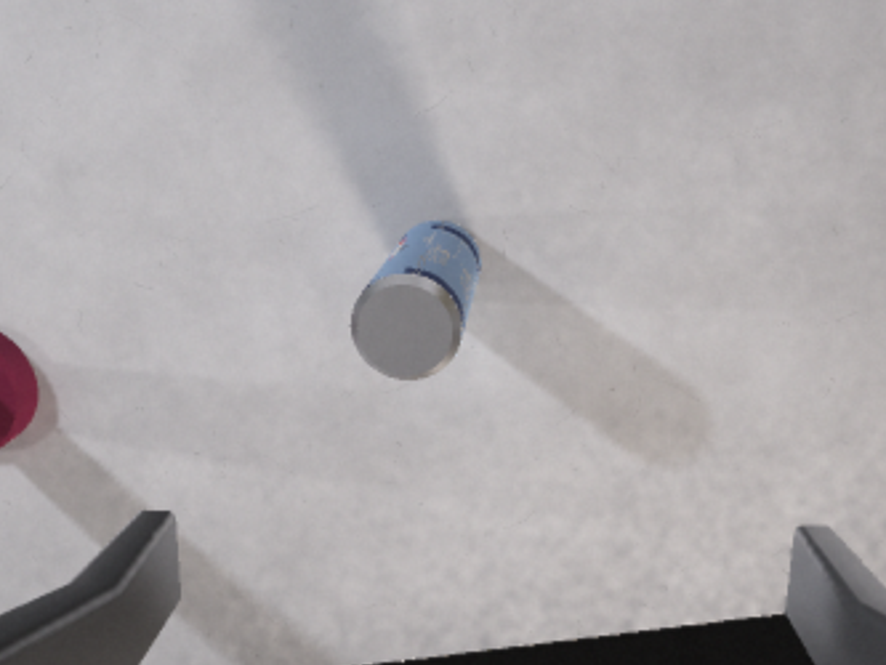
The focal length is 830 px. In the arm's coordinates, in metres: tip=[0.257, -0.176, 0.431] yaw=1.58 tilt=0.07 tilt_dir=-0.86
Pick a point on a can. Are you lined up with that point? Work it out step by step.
Can: pixel (419, 301)
Where the gripper would land: (525, 194)
Gap right in the image ≈ -0.046 m
Gap up in the image ≈ -0.029 m
Image right, in the arm's axes = (cos(yaw), sin(yaw)) = (cos(1.58), sin(1.58)) = (-0.009, 1.000)
Image up, in the arm's axes = (-sin(yaw), cos(yaw)) = (-1.000, -0.009)
Move = gap right * image right + gap up * image up = -0.046 * (-0.009, 1.000) + (-0.029) * (-1.000, -0.009) = (0.029, -0.046) m
Target = tip + move = (0.257, -0.176) + (0.029, -0.046) = (0.286, -0.222) m
Distance to move = sqrt(0.029^2 + (-0.046)^2) = 0.054 m
Lined up (within 0.02 m)? 0.054 >= 0.02, so no
